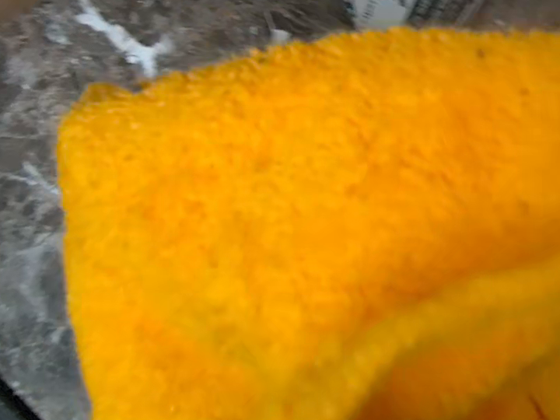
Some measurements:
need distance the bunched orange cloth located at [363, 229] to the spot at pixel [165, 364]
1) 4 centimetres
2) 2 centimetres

1

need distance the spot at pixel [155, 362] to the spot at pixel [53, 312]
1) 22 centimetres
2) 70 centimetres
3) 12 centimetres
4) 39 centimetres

1

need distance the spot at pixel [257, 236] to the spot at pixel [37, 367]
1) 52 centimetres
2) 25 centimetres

2

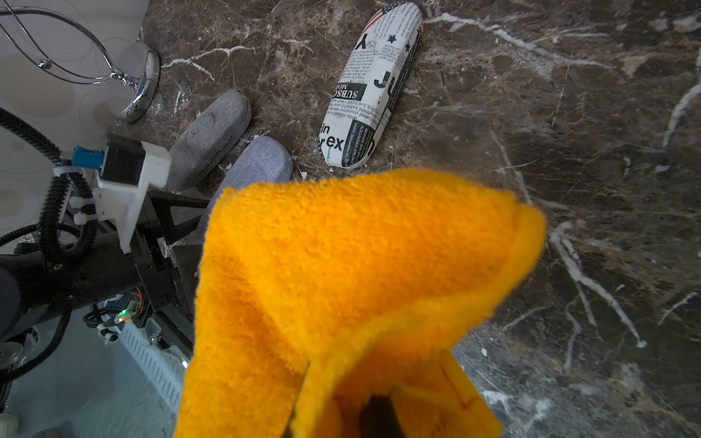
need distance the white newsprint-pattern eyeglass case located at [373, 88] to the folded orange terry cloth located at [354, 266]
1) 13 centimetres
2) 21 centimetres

2

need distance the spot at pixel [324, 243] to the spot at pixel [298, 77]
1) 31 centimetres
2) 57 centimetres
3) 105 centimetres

1

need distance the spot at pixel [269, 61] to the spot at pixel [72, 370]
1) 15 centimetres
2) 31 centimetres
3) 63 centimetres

3

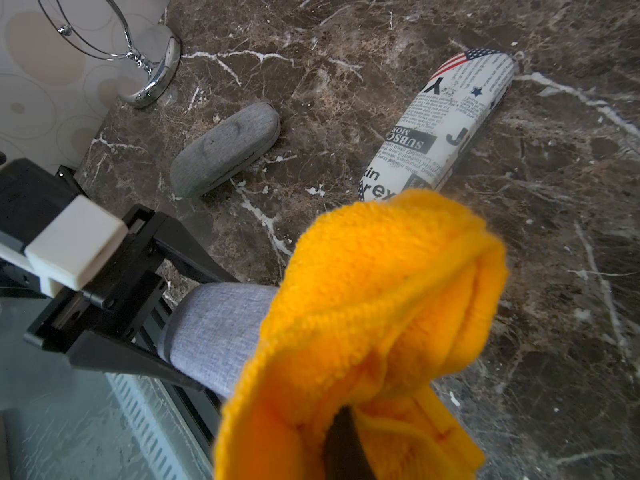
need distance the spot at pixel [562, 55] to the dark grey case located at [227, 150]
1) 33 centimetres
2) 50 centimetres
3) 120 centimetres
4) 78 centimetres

1

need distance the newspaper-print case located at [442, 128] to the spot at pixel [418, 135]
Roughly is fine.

2 centimetres.

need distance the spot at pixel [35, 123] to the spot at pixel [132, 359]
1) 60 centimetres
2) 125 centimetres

1

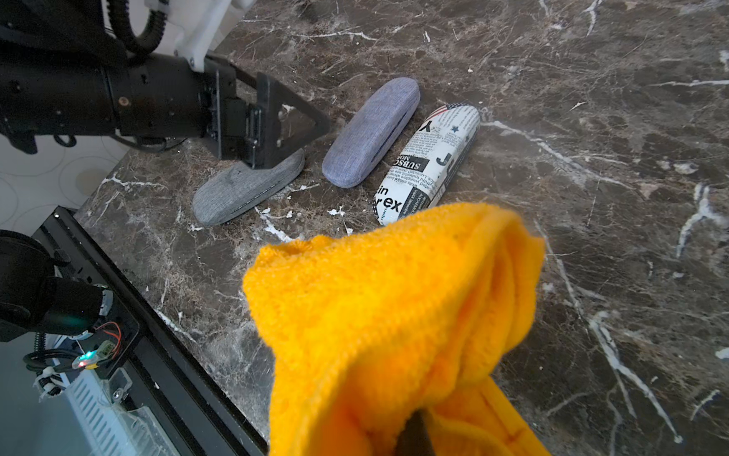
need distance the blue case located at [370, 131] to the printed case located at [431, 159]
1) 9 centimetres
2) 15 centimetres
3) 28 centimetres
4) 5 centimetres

1

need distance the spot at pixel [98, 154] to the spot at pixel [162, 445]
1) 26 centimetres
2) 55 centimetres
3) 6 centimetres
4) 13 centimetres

2

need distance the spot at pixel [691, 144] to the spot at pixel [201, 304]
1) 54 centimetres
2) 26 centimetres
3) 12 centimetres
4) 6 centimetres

1

